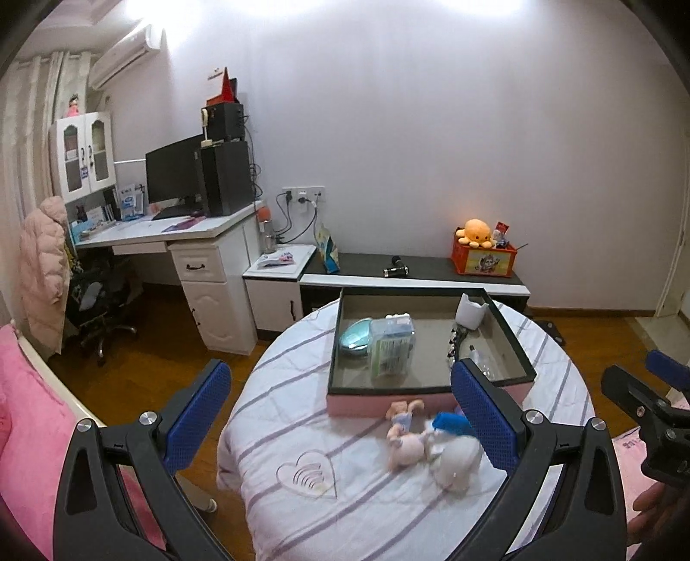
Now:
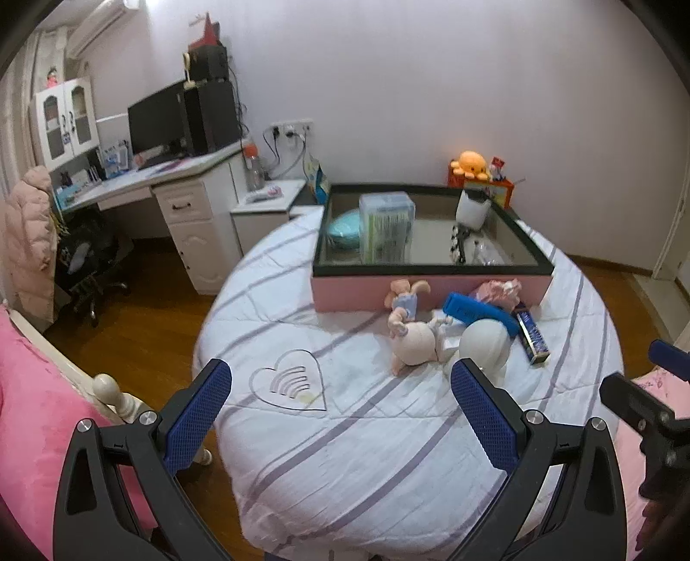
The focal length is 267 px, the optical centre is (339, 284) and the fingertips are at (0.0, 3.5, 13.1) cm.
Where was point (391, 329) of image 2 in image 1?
[389, 442]
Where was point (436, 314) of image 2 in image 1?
[427, 425]
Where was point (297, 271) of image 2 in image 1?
[312, 375]
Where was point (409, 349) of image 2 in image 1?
[402, 455]
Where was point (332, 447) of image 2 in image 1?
[340, 524]
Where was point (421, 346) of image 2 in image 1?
[412, 453]
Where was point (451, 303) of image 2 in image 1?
[439, 420]
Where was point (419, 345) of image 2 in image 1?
[411, 452]
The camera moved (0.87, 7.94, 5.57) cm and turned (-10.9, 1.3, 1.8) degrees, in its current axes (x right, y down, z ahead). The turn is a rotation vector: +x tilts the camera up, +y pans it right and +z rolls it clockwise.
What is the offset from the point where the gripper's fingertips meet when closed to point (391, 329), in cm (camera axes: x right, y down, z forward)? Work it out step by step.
Match in image 1: (389, 442)
Lens distortion: too large to triangulate
Estimated depth: about 21.9 cm
Right of the camera: about 4.4 cm
Down from the camera: about 3.8 cm
From the fingertips = (right, down, depth) - fingertips = (4.4, 3.8, 21.9) - (0.0, 3.5, 13.1) = (4.4, 0.3, 8.8) cm
Would closing now pinch that exact spot? no
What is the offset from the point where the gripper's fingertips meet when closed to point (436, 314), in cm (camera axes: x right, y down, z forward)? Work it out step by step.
Match in image 1: (427, 425)
Lens distortion: too large to triangulate
Estimated depth: about 24.5 cm
Right of the camera: about 9.4 cm
Down from the camera: about 2.9 cm
From the fingertips = (right, down, depth) - fingertips = (9.4, 2.9, 24.5) - (0.0, 3.5, 13.1) = (9.4, -0.6, 11.4) cm
Would closing now pinch that exact spot? no
